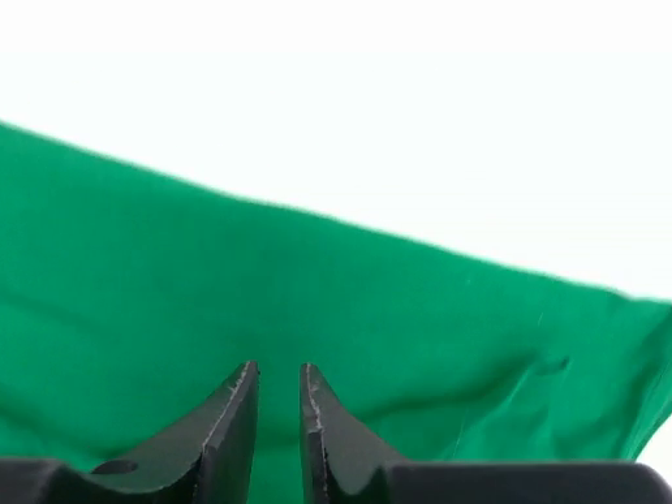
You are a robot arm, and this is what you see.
(1) How far to the side of the end effector does the green cloth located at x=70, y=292 lie? Tell me briefly.
Solution: About 0.088 meters left, I think.
(2) What is the remaining forward travel for the fingers to reach the green cloth? Tell me briefly.
Solution: Around 0.059 meters to go.
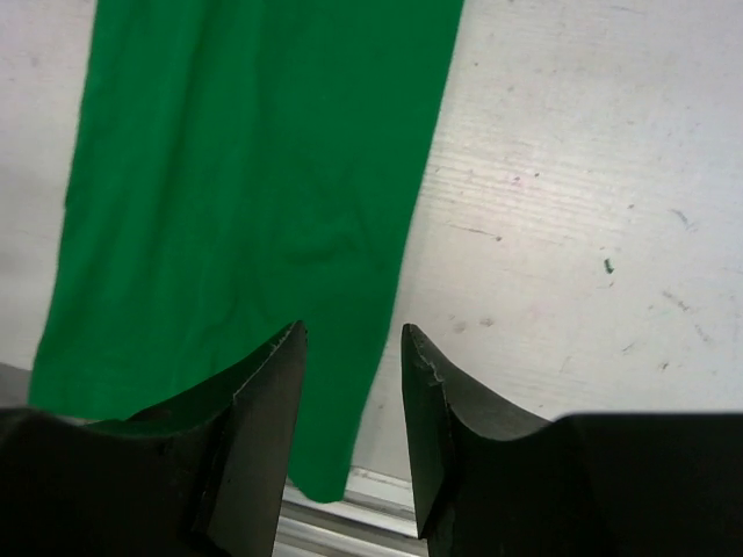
(3) How far to the side of the end effector does the green cloth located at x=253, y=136 lie? Tell me briefly.
Solution: About 0.065 meters left, I think.
(4) What is the remaining forward travel for the fingers to reach the green cloth? Tell me briefly.
Solution: Around 0.155 meters to go.
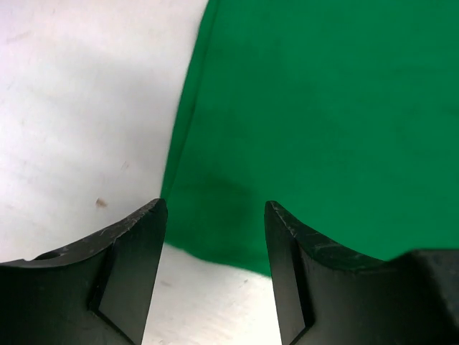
(5) How far to the side of the end effector does the green cloth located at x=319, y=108 lie? Tell me briefly.
Solution: About 0.063 meters right, I think.
(6) What is the remaining forward travel for the fingers to reach the green cloth? Tell me briefly.
Solution: Around 0.059 meters to go.
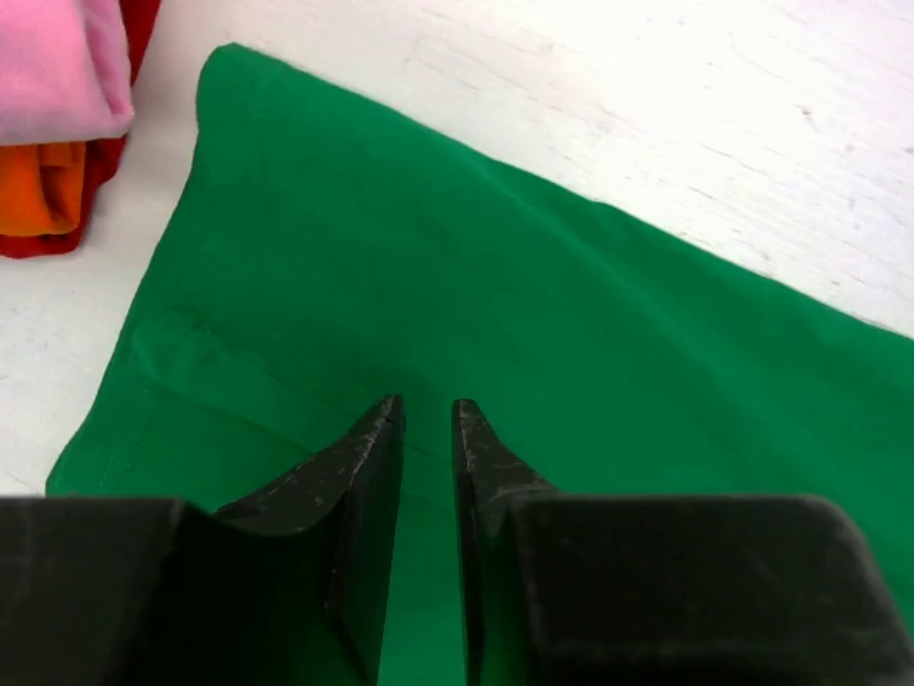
(7) How far to the side of the end effector does the green cloth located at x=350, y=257 lie? Tell me briefly.
Solution: About 0.027 meters left, I think.
(8) What is the remaining forward travel for the fingers to reach the green cloth? Tell me briefly.
Solution: Around 0.061 meters to go.
